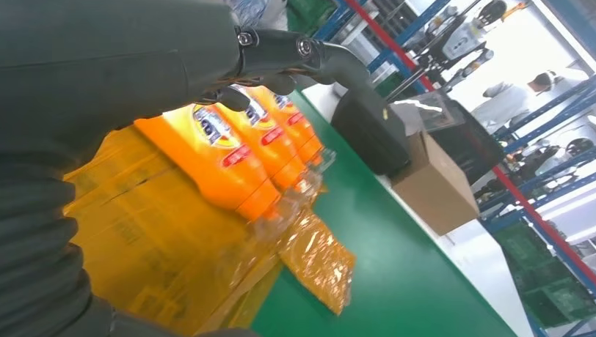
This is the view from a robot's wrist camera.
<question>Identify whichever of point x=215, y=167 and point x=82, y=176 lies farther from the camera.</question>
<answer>point x=215, y=167</answer>
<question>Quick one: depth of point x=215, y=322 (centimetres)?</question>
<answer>29.4</answer>
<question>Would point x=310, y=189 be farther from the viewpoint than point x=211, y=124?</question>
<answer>Yes</answer>
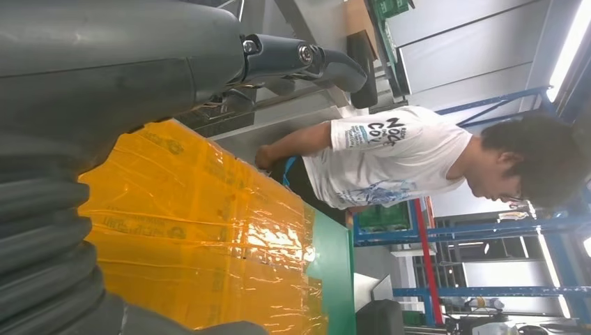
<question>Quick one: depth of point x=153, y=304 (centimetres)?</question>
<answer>28.9</answer>
